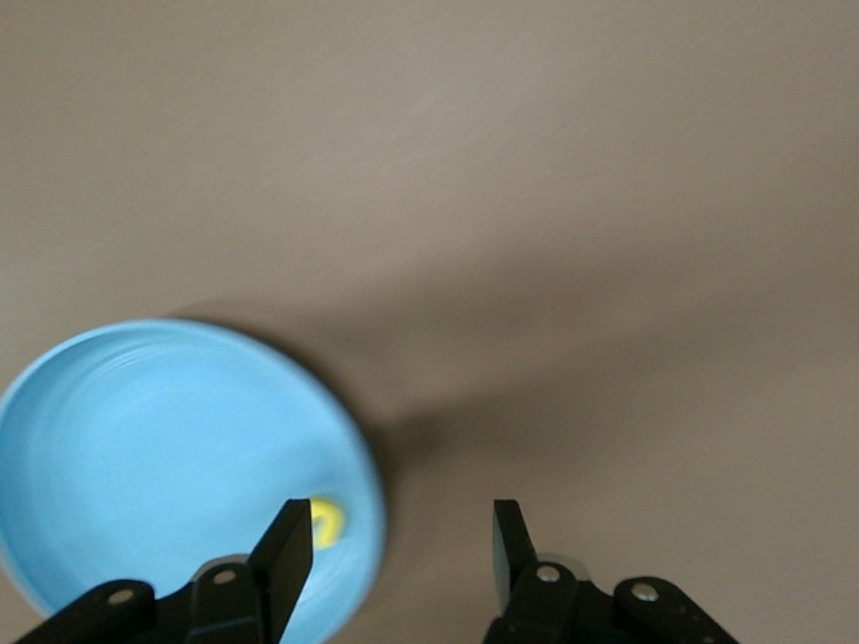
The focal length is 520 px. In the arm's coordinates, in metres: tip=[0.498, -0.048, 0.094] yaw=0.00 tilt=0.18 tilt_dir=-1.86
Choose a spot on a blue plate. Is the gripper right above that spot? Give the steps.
Blue plate: at (159, 439)
Spot straight below the gripper: (423, 398)
Error right in the picture ≈ -0.138 m
Error up in the picture ≈ -0.021 m
Picture right, in the arm's axes = (cos(yaw), sin(yaw)) = (cos(0.00), sin(0.00)) = (1.000, 0.000)
Picture up, in the arm's axes = (-sin(yaw), cos(yaw)) = (0.000, 1.000)
Move = error right * picture right + error up * picture up = -0.138 * (1.000, 0.000) + (-0.021) * (0.000, 1.000) = (-0.138, -0.021) m
New position = tip + move = (0.498, -0.048) + (-0.138, -0.021) = (0.360, -0.069) m
Length of the move = sqrt((-0.138)^2 + (-0.021)^2) = 0.140 m
Lined up (within 0.02 m)? 0.140 >= 0.02, so no
